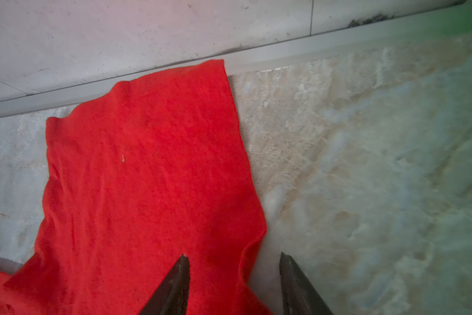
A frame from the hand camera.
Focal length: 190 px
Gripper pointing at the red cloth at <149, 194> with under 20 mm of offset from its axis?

No

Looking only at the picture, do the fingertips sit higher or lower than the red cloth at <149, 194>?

Lower

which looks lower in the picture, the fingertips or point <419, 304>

Point <419, 304>

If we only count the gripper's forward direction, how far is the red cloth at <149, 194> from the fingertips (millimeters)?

42 mm

